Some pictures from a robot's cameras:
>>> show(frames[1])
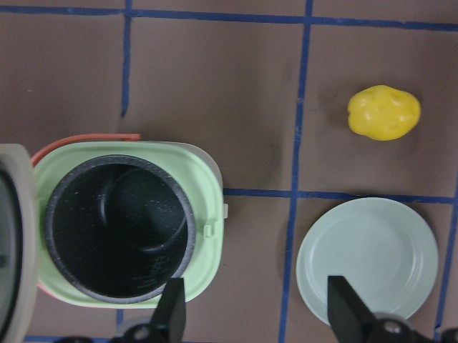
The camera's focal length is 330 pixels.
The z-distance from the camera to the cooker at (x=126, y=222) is 15.8 inches.
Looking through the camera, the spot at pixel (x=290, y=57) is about 17.7 inches away.
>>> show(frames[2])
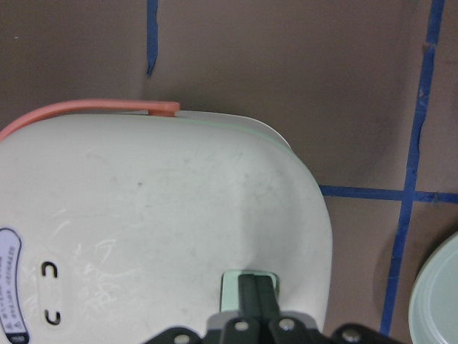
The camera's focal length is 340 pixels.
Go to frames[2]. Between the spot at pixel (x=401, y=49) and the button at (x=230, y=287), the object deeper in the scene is the spot at pixel (x=401, y=49).
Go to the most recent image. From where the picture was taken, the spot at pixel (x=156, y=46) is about 12.3 inches away.
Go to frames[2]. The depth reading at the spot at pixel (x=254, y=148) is 5.8 inches.
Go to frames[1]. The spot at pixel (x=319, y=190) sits 18.7 inches from the camera.
